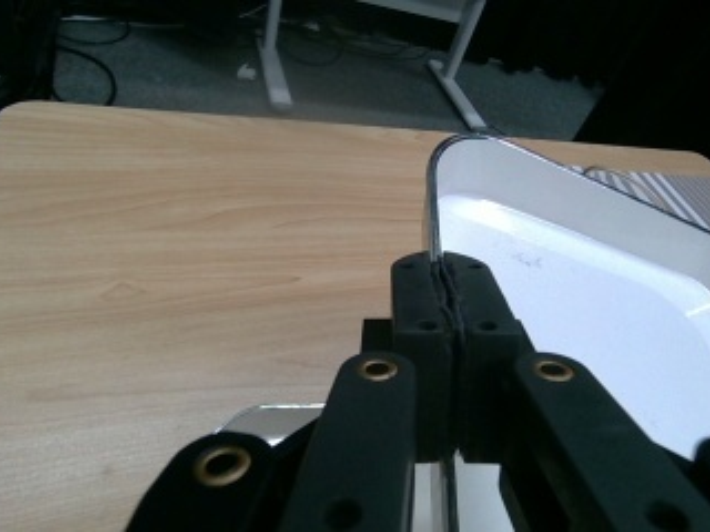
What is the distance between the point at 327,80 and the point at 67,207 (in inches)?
61.80

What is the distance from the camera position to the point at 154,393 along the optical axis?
25.1 cm

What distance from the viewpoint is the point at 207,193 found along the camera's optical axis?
0.350 meters

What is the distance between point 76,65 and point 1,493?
1533 millimetres

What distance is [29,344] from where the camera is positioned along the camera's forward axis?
25.2 cm

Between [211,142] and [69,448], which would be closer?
[69,448]

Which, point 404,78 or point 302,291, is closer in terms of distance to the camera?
point 302,291

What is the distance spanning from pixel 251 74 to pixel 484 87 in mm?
1030

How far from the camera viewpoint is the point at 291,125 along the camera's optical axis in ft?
1.410

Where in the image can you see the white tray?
(604, 300)

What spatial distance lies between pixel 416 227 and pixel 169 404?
22.1 cm

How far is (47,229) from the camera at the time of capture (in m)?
0.298

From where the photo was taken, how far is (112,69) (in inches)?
57.30

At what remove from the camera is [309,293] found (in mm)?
316

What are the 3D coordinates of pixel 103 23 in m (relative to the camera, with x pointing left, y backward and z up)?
(0.806, -1.601, 0.782)

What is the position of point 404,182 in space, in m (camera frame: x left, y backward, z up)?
(-0.044, -0.419, 0.073)

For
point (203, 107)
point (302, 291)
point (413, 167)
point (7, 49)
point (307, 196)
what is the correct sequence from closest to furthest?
point (302, 291)
point (307, 196)
point (413, 167)
point (7, 49)
point (203, 107)

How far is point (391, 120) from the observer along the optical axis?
1.685 m
